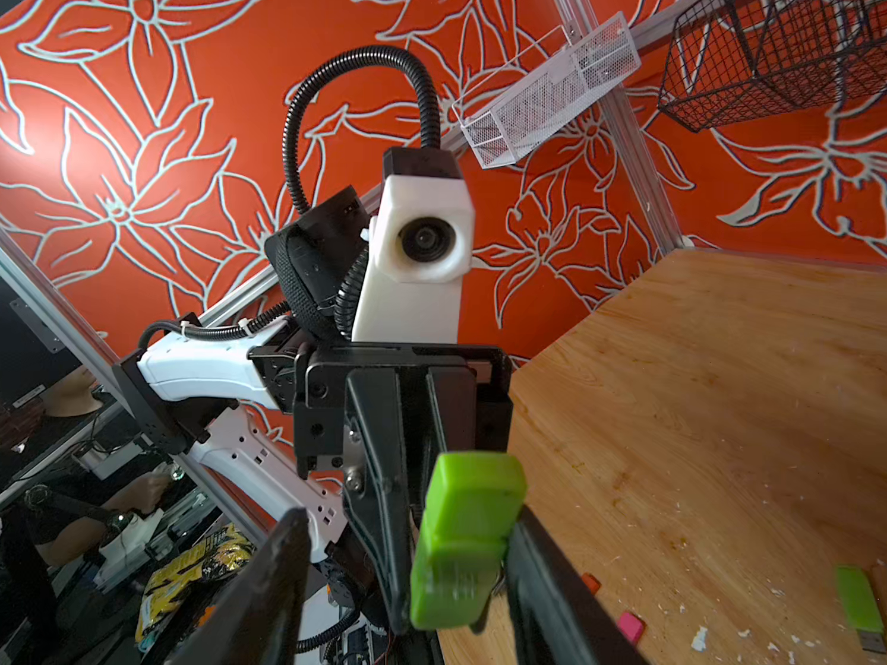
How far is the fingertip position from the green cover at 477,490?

3 centimetres

